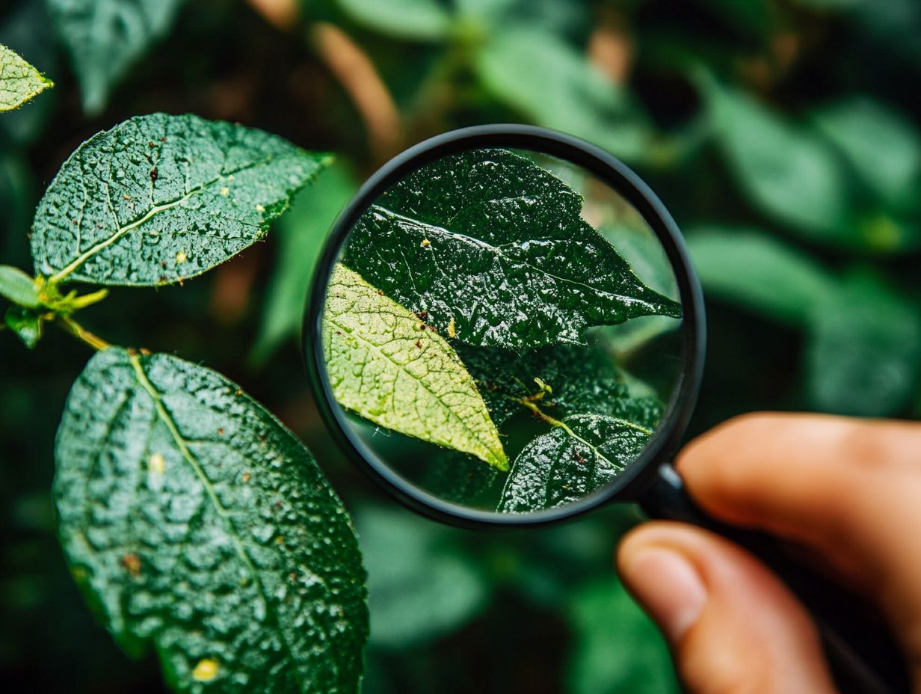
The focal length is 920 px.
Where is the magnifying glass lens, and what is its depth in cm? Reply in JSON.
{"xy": [503, 331], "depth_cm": 13.3}
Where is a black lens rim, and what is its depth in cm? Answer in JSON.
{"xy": [650, 215], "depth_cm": 14.2}
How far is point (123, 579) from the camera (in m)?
0.111
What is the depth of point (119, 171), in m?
0.123
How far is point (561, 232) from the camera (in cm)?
13.4
